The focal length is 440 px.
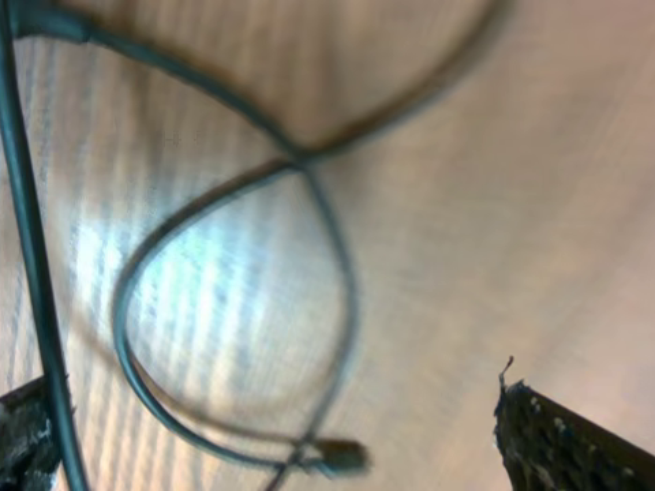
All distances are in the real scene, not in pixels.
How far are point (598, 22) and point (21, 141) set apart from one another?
0.179 meters

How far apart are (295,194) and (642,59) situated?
14.0cm

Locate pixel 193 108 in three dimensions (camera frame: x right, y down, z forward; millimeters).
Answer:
(-35, -36, 112)

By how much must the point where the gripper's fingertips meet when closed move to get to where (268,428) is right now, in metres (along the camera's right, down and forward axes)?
(-0.014, 0.039, 0.079)

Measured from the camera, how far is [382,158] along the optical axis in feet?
0.468

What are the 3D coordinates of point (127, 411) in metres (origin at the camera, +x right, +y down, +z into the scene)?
(-0.067, 0.056, 0.143)

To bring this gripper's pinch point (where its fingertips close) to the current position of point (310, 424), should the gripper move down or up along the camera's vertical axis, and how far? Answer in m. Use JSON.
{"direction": "down", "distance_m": 0.040}

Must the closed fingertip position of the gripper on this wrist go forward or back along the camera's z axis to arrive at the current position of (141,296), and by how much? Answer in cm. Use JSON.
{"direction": "forward", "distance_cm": 3.3}

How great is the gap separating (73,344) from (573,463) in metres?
0.126

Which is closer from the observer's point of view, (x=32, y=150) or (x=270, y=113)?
(x=32, y=150)

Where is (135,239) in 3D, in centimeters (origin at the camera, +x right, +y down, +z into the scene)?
(-5.4, -0.2, 12.0)

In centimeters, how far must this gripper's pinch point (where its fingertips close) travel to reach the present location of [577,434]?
5.4

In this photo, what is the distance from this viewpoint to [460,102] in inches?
5.74

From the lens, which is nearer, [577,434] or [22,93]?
[577,434]

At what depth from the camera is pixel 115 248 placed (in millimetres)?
118

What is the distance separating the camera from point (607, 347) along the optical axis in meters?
0.255

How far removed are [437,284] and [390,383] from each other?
0.049 meters

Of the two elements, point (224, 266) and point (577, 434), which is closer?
point (577, 434)

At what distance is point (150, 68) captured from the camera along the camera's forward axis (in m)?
0.104

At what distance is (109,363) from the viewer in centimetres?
13.3

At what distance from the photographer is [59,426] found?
8.7cm

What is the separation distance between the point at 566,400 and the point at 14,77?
0.967 feet

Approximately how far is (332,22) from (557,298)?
0.543 feet

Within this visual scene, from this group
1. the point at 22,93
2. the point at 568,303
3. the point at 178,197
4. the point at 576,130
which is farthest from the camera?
the point at 568,303

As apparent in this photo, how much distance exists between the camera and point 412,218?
15.8 centimetres

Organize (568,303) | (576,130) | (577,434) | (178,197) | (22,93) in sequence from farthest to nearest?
(568,303) > (576,130) > (178,197) > (22,93) > (577,434)

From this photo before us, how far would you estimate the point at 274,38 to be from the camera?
113 mm
